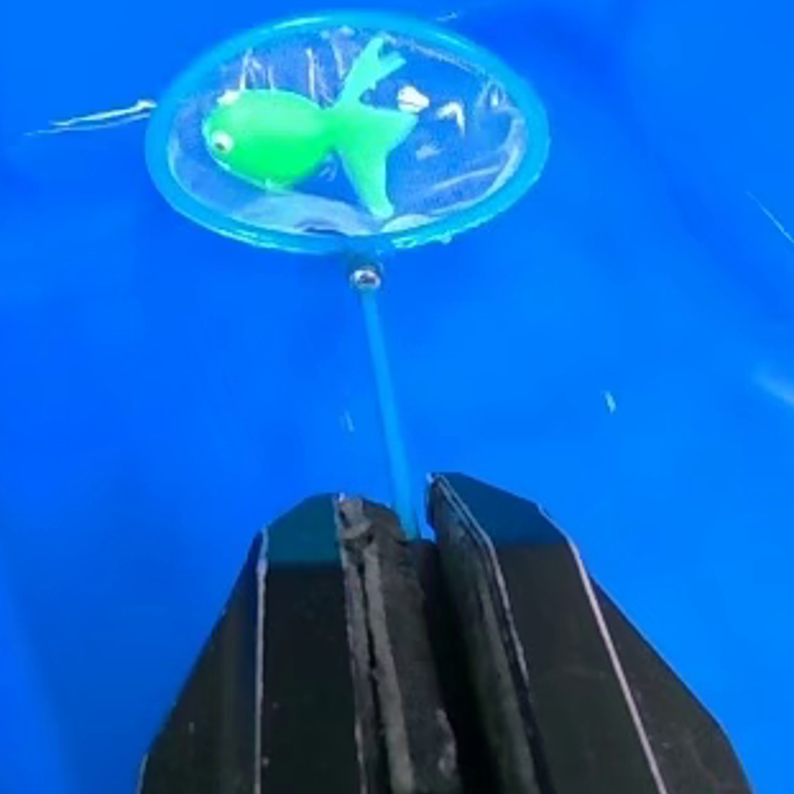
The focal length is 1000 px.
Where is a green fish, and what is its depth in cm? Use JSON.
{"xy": [269, 141], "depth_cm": 19.1}
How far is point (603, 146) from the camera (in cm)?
23.9
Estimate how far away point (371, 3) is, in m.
0.236
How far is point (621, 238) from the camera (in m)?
0.223
